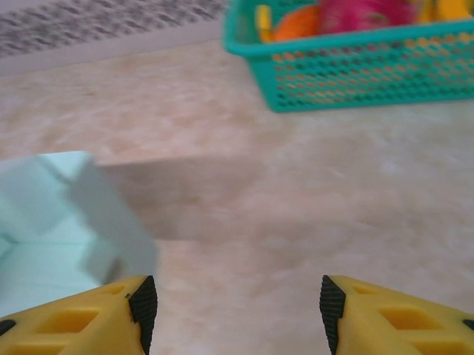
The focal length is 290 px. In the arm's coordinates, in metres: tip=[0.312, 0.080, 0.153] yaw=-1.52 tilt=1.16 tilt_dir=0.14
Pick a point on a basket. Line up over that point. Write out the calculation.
Basket: pixel (356, 74)
Going straight down, the gripper lands: below the image
Gap right in the image ≈ 0.106 m
Gap up in the image ≈ 0.234 m
Image right, in the arm's axes = (cos(yaw), sin(yaw)) = (cos(-1.52), sin(-1.52)) = (0.051, -0.999)
Image up, in the arm's axes = (-sin(yaw), cos(yaw)) = (0.999, 0.051)
Move = gap right × image right + gap up × image up = 0.106 × (0.051, -0.999) + 0.234 × (0.999, 0.051) = (0.239, -0.094) m
New position = tip + move = (0.312, 0.080) + (0.239, -0.094) = (0.551, -0.014) m
Distance to move = √(0.239² + (-0.094)²) = 0.257 m
Lined up before moving (within 0.02 m)? 0.257 ≥ 0.02, so no
